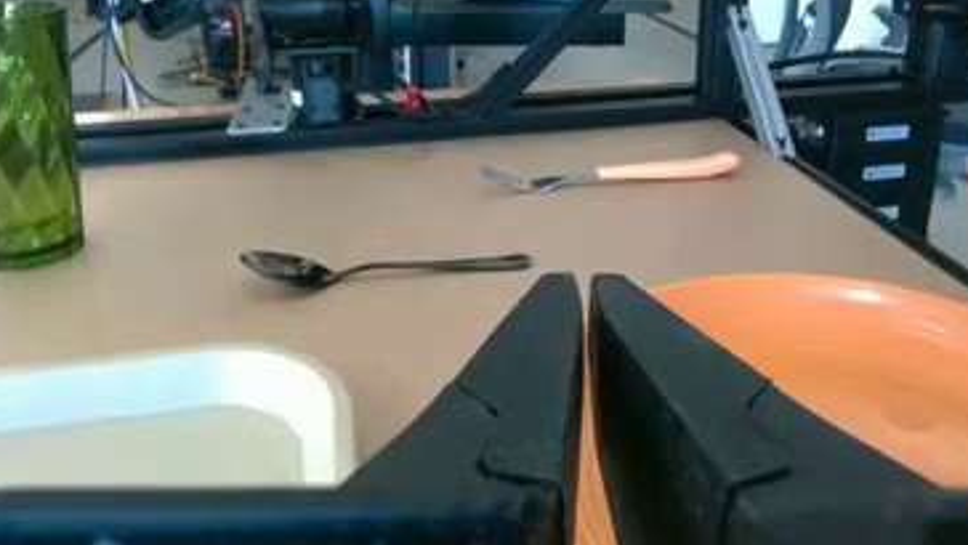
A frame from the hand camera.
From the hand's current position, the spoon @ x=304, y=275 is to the left.
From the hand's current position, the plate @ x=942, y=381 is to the right.
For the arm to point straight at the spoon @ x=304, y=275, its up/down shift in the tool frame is 0.18m down.
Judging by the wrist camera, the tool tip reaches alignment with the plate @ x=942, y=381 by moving down.
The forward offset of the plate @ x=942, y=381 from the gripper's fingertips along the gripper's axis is 0.24m.
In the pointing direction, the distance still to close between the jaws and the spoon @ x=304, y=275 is 0.36m.
